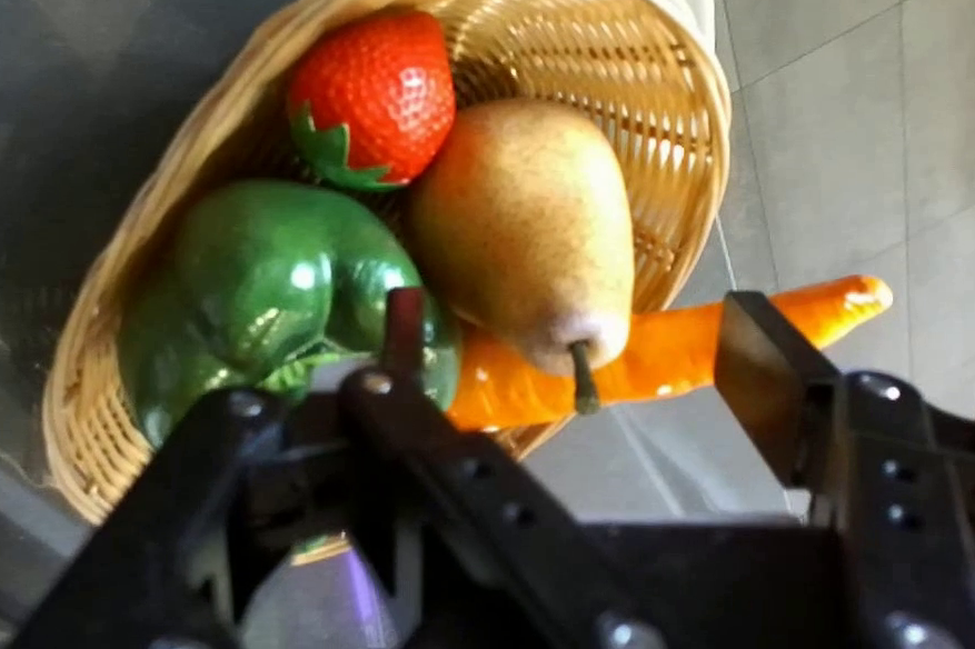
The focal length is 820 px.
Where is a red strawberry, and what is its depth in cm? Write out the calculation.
Position in the image: (375, 97)
Edges: (354, 22), (388, 188)
Apparent span = √((388 − 354)² + (188 − 22)²) = 169 px
Physical span ≈ 4.2 cm
Distance = focal length × physical span / apparent span = 820 × 4.2 / 169 = 20.4 cm
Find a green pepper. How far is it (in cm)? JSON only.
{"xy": [264, 286], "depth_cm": 17.8}
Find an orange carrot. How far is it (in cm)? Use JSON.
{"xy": [664, 353], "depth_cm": 21.2}
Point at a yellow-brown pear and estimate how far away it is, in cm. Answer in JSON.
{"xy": [536, 219], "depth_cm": 19.8}
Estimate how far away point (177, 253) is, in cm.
19.1
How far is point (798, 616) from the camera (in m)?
0.082
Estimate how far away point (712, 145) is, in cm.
21.7
